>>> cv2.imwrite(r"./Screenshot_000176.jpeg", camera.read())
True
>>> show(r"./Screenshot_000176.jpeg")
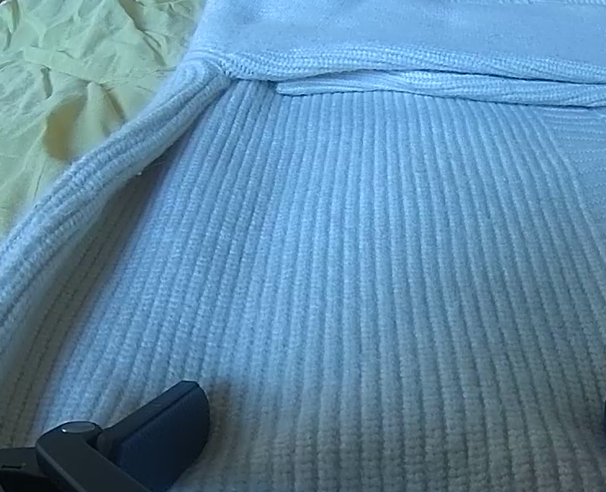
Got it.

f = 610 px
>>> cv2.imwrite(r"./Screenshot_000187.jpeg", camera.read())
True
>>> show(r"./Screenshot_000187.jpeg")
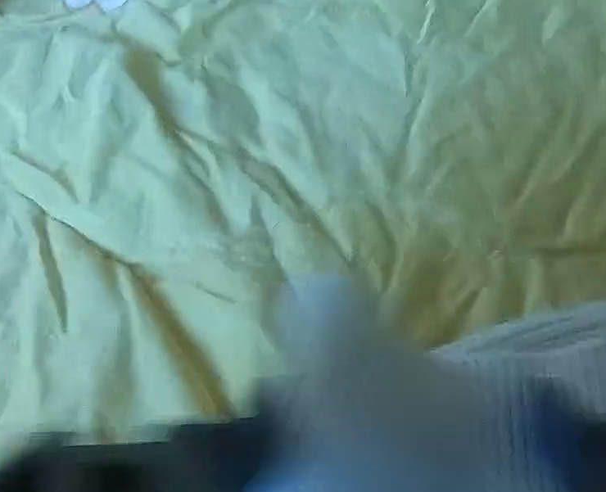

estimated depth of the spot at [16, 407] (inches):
7.3
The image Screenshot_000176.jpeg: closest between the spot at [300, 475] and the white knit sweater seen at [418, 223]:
spot at [300, 475]
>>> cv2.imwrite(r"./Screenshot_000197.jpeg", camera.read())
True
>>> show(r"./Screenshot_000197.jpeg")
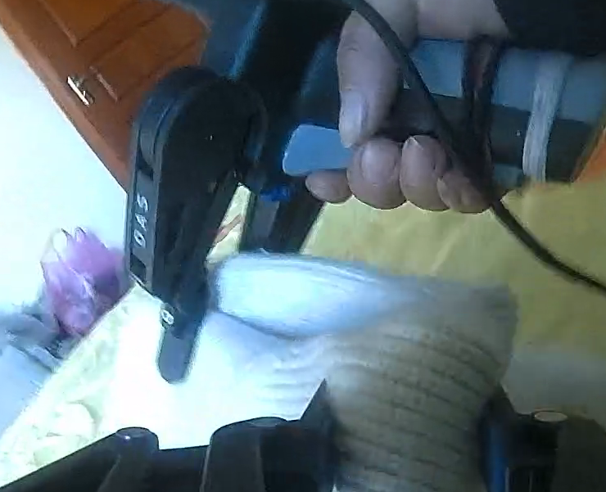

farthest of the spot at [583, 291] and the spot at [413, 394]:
spot at [583, 291]
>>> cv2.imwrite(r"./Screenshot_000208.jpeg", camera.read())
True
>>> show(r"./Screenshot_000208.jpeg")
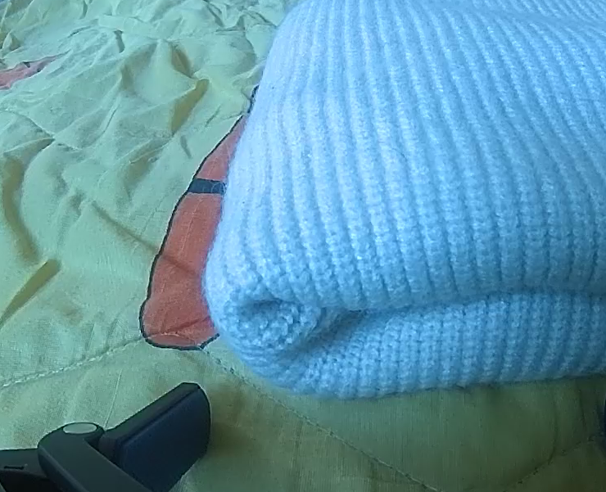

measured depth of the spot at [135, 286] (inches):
7.6
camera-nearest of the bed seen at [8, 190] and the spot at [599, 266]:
spot at [599, 266]
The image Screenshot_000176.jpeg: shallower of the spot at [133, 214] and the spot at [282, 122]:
spot at [133, 214]
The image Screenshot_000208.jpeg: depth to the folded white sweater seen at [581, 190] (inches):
4.5
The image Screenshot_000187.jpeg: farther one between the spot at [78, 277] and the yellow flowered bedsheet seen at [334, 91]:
yellow flowered bedsheet seen at [334, 91]
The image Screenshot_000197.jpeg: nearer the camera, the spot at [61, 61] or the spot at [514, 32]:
spot at [514, 32]
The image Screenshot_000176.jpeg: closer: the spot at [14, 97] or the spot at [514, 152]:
spot at [514, 152]
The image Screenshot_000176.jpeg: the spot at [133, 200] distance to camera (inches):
8.5
